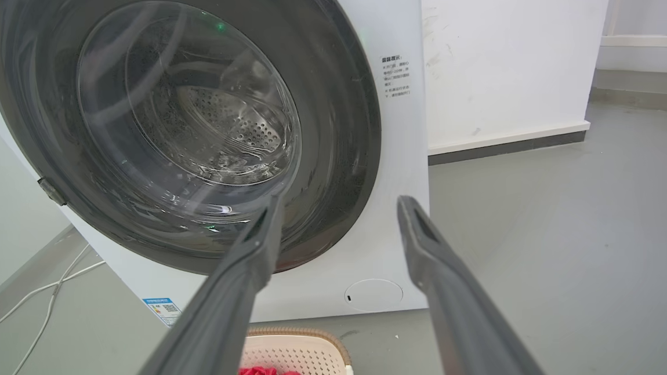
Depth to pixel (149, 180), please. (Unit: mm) 468 mm
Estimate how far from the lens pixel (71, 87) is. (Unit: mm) 372 mm
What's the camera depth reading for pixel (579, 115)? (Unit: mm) 943 mm
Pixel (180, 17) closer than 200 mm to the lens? No
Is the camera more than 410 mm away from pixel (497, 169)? Yes
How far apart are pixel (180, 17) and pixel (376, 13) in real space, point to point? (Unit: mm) 225 mm
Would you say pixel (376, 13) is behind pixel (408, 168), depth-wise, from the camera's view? No
